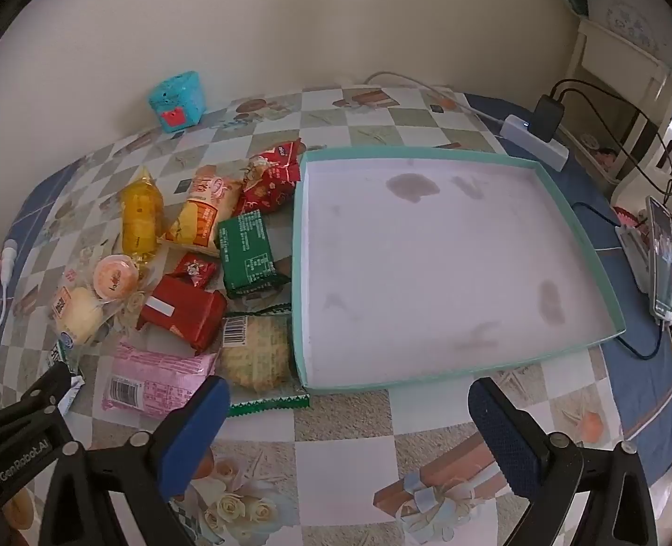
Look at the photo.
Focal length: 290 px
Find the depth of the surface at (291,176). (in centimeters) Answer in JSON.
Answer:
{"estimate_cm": 23.3}
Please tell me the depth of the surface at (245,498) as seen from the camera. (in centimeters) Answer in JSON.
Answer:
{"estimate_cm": 14.2}
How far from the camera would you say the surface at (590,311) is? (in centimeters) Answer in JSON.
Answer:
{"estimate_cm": 19.9}
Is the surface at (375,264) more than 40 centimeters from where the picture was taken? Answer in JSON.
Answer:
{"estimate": false}
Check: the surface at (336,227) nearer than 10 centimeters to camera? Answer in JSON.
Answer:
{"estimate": false}
